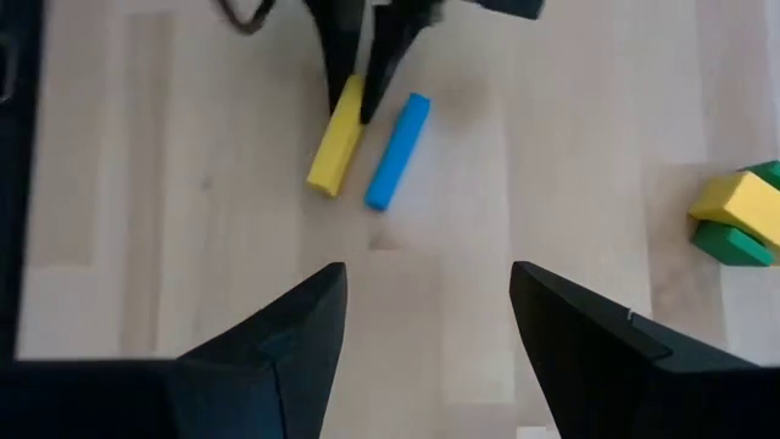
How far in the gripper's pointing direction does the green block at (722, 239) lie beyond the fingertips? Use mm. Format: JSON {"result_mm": 127}
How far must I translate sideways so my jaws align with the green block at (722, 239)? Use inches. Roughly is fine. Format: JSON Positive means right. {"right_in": 8}
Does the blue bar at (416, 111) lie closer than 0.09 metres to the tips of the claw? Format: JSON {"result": false}
